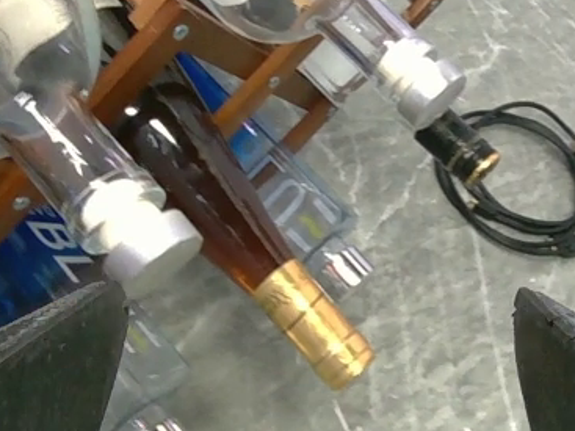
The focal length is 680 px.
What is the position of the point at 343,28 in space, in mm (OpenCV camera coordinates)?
(27, -88, 319)

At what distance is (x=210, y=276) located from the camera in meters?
0.488

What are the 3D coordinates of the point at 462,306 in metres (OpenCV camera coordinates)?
(0.140, 0.072, 0.526)

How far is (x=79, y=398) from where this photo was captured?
12.9cm

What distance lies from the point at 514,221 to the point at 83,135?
430 millimetres

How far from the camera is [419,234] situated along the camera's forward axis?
1.816ft

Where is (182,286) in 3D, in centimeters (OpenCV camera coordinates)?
(-7.2, 4.9, 47.9)

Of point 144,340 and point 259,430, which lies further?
point 259,430

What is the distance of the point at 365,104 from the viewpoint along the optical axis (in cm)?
62.2

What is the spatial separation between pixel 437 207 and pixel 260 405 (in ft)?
0.776

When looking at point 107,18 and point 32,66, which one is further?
point 107,18

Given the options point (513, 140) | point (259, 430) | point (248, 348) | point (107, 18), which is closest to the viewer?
point (107, 18)

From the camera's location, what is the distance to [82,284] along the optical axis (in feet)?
1.175

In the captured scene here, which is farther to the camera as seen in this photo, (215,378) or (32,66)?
(215,378)

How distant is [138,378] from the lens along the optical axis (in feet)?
1.093

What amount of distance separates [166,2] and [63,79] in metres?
0.058

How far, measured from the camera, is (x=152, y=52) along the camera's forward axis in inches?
11.55

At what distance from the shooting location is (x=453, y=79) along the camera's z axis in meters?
0.296

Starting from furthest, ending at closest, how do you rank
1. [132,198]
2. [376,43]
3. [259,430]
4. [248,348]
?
[248,348] > [259,430] > [376,43] > [132,198]

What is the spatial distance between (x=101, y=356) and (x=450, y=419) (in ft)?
1.253

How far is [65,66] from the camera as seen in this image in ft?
0.845

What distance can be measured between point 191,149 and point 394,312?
0.763 ft

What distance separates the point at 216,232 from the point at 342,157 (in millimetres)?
264
